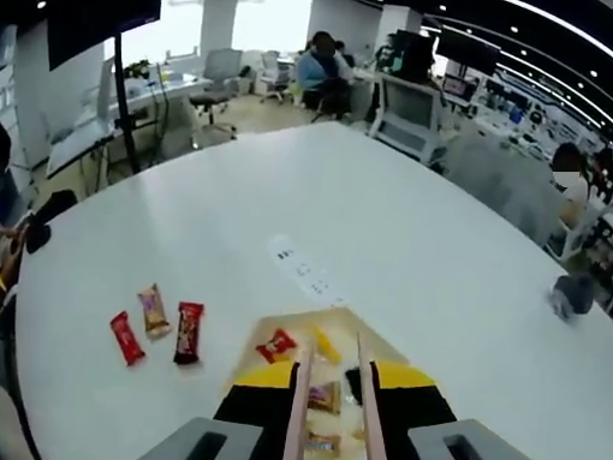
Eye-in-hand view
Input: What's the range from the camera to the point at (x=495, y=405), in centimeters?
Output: Somewhere near 22.3 centimeters.
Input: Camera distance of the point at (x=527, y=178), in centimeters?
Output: The depth is 92.6 centimeters.
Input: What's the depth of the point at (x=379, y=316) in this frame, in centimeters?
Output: Around 34.4 centimeters.
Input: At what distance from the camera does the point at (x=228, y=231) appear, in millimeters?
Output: Its depth is about 452 millimeters.
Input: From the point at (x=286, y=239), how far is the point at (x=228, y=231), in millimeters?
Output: roughly 108 millimeters
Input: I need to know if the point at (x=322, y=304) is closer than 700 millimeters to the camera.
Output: Yes.
